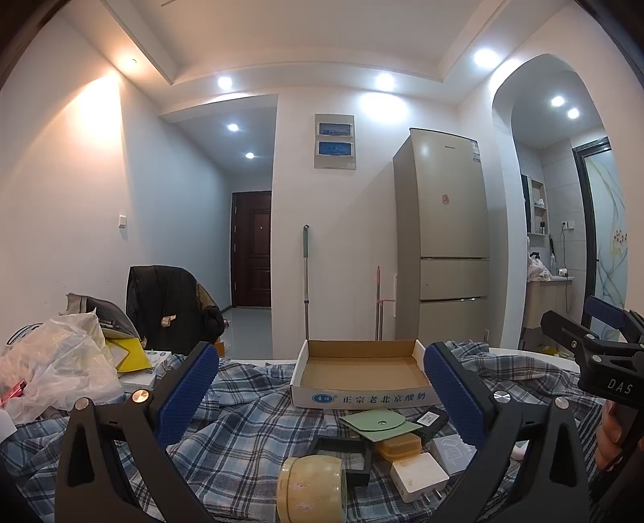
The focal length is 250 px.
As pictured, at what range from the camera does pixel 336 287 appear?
1.816m

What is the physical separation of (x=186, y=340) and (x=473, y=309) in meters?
1.777

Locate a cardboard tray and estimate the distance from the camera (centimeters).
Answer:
(358,372), 44.4 centimeters

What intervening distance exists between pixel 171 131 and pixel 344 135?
1.919 m

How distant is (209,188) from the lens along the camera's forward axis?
131.58 inches

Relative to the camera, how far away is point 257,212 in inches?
171.23

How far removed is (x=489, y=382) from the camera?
13.68 inches

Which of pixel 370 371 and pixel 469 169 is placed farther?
pixel 469 169

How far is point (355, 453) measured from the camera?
22.9cm

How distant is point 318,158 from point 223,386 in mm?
1790

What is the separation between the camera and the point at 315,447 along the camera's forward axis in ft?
0.728

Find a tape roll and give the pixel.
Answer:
(312, 489)

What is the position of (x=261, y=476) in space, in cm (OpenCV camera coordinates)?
(-6.2, 21.0, 18.3)

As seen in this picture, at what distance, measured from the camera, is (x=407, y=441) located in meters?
0.201

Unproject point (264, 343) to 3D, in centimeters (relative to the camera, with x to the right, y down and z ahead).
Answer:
(-63.6, 79.8, 262.7)

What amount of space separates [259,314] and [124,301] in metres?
2.560

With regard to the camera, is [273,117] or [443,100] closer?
[443,100]

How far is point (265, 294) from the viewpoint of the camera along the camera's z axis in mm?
4392

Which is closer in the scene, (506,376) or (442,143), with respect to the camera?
(506,376)
